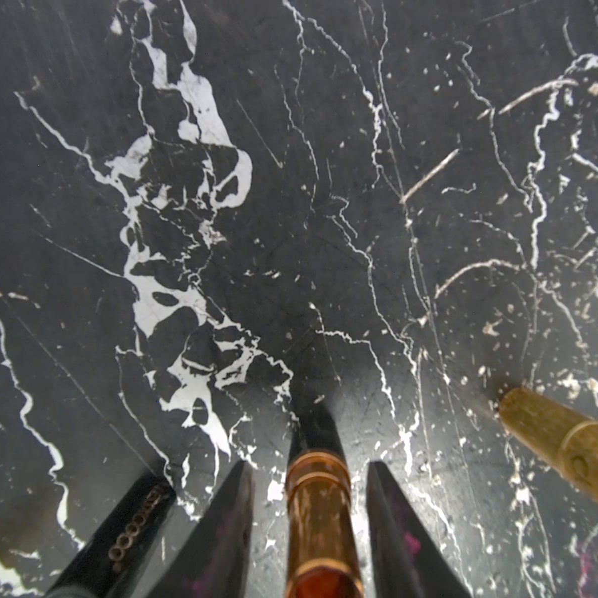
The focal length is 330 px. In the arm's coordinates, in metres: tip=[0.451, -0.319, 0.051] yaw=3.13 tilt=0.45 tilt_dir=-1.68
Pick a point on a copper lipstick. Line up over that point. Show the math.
Copper lipstick: pixel (320, 512)
Going straight down, the gripper lands at: (314, 481)
Error right in the image ≈ 0.001 m
Error up in the image ≈ 0.001 m
Image right, in the arm's axes = (cos(yaw), sin(yaw)) = (cos(3.13), sin(3.13)) = (-1.000, 0.012)
Image up, in the arm's axes = (-sin(yaw), cos(yaw)) = (-0.012, -1.000)
Move = error right × image right + error up × image up = 0.001 × (-1.000, 0.012) + 0.001 × (-0.012, -1.000) = (-0.001, -0.001) m
Goal = tip + move = (0.451, -0.319) + (-0.001, -0.001) = (0.450, -0.320) m
Distance to move = √((-0.001)² + (-0.001)²) = 0.001 m
Lined up before moving (within 0.02 m)? 0.001 < 0.02, so yes
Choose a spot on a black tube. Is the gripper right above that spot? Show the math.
Black tube: pixel (124, 532)
Going straight down, the gripper lands at: (314, 481)
Error right in the image ≈ -0.060 m
Error up in the image ≈ -0.022 m
Image right, in the arm's axes = (cos(yaw), sin(yaw)) = (cos(3.13), sin(3.13)) = (-1.000, 0.012)
Image up, in the arm's axes = (-sin(yaw), cos(yaw)) = (-0.012, -1.000)
Move = error right × image right + error up × image up = -0.060 × (-1.000, 0.012) + (-0.022) × (-0.012, -1.000) = (0.060, 0.021) m
Goal = tip + move = (0.451, -0.319) + (0.060, 0.021) = (0.511, -0.298) m
Distance to move = √(0.060² + 0.021²) = 0.064 m
Lined up (within 0.02 m)? 0.064 ≥ 0.02, so no
